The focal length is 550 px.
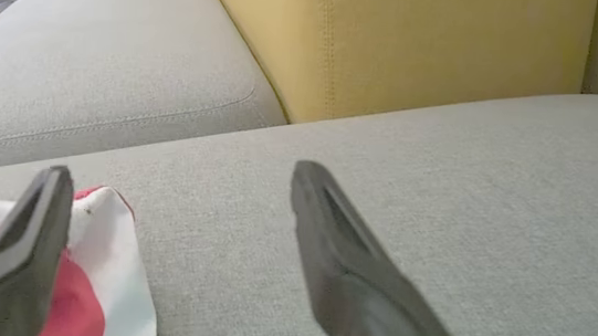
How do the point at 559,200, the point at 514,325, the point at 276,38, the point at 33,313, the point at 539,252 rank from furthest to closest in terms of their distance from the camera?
the point at 276,38
the point at 559,200
the point at 539,252
the point at 514,325
the point at 33,313

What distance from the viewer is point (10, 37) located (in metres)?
0.867

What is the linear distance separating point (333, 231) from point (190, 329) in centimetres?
18.7

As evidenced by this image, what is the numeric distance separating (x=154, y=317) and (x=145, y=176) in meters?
0.171

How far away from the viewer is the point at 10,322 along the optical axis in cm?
7.3

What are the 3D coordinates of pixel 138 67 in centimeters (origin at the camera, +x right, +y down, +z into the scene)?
(-21.0, -13.3, 69.3)

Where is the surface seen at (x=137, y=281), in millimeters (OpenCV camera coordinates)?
(-73, 53, 243)

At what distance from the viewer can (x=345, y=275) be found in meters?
0.086

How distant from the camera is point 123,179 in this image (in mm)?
394

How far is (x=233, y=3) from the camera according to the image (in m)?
1.069

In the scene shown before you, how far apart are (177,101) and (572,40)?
430 mm

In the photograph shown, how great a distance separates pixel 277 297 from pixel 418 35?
15.39 inches

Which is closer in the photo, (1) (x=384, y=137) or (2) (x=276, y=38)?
(1) (x=384, y=137)

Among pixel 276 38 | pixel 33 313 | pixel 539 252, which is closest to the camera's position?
pixel 33 313

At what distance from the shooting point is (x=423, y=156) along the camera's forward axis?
0.413 metres

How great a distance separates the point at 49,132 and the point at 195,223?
355 millimetres

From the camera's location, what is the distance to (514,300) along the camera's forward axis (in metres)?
0.283

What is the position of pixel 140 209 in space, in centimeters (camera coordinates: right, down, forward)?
(-10.3, 2.8, 34.9)

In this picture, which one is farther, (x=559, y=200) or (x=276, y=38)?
(x=276, y=38)

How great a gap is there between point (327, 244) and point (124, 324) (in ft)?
0.551

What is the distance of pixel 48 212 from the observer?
8.9 cm

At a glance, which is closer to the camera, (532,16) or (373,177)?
(373,177)

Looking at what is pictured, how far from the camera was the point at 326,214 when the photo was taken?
96mm
